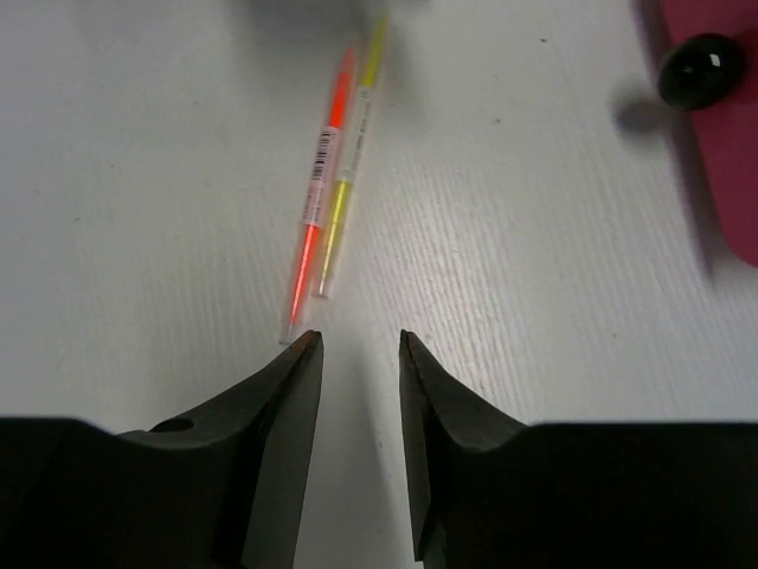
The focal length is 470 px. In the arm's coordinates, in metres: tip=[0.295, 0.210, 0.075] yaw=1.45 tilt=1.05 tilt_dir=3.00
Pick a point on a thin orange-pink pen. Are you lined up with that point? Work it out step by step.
Thin orange-pink pen: pixel (327, 153)
Spot straight below the gripper: (358, 350)
Offset right in the image ≈ -0.017 m
Offset up in the image ≈ 0.094 m
Image right, in the arm's axes = (cos(yaw), sin(yaw)) = (cos(1.45), sin(1.45)) = (0.121, 0.993)
Image up, in the arm's axes = (-sin(yaw), cos(yaw)) = (-0.993, 0.121)
Move = offset right × image right + offset up × image up = -0.017 × (0.121, 0.993) + 0.094 × (-0.993, 0.121) = (-0.095, -0.006) m
New position = tip + move = (0.295, 0.210) + (-0.095, -0.006) = (0.200, 0.204) m
Distance to move = √((-0.095)² + (-0.006)²) = 0.095 m
Lined up (within 0.02 m)? 0.095 ≥ 0.02, so no
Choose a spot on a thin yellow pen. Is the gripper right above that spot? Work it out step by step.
Thin yellow pen: pixel (359, 121)
Spot straight below the gripper: (358, 350)
Offset right in the image ≈ -0.002 m
Offset up in the image ≈ 0.111 m
Image right, in the arm's axes = (cos(yaw), sin(yaw)) = (cos(1.45), sin(1.45)) = (0.121, 0.993)
Image up, in the arm's axes = (-sin(yaw), cos(yaw)) = (-0.993, 0.121)
Move = offset right × image right + offset up × image up = -0.002 × (0.121, 0.993) + 0.111 × (-0.993, 0.121) = (-0.110, 0.011) m
New position = tip + move = (0.295, 0.210) + (-0.110, 0.011) = (0.185, 0.221) m
Distance to move = √((-0.110)² + 0.011²) = 0.111 m
Lined up (within 0.02 m)? 0.111 ≥ 0.02, so no
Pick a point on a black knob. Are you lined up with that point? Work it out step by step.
Black knob: pixel (704, 70)
Spot straight below the gripper: (358, 350)
Offset right in the image ≈ 0.141 m
Offset up in the image ≈ 0.116 m
Image right, in the arm's axes = (cos(yaw), sin(yaw)) = (cos(1.45), sin(1.45)) = (0.121, 0.993)
Image up, in the arm's axes = (-sin(yaw), cos(yaw)) = (-0.993, 0.121)
Move = offset right × image right + offset up × image up = 0.141 × (0.121, 0.993) + 0.116 × (-0.993, 0.121) = (-0.098, 0.154) m
New position = tip + move = (0.295, 0.210) + (-0.098, 0.154) = (0.197, 0.364) m
Distance to move = √((-0.098)² + 0.154²) = 0.183 m
Lined up (within 0.02 m)? 0.183 ≥ 0.02, so no
